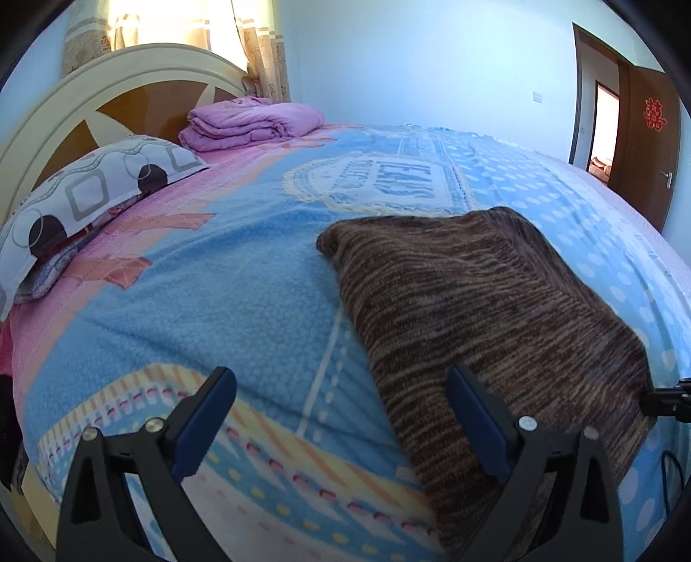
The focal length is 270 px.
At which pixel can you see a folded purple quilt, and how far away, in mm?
(254,121), 733 mm

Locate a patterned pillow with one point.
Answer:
(87, 194)

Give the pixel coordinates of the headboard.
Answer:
(64, 108)

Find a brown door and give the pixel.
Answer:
(644, 143)

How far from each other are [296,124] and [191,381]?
0.904 m

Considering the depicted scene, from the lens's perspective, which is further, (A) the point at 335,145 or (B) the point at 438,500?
(A) the point at 335,145

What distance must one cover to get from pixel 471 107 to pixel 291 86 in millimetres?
1439

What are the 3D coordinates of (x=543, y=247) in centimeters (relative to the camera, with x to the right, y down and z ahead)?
(18.4, -4.2, 18.1)

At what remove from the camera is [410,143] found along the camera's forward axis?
0.645 meters

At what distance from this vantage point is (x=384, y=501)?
89mm

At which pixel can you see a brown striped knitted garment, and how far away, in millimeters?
(475, 303), 128 millimeters

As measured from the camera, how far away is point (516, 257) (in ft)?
0.546

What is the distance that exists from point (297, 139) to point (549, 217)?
2.319ft

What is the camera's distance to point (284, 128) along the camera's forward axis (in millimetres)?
743

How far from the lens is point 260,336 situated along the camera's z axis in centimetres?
15.8

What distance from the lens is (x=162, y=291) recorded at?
192mm

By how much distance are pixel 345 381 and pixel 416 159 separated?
51.7 cm

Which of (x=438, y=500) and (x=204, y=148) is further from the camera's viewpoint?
(x=204, y=148)

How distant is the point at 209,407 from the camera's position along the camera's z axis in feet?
0.265

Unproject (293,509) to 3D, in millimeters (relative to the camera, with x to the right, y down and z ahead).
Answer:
(-19, 94, 86)

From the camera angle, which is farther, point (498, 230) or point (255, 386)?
point (498, 230)

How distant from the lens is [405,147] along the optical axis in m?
0.604
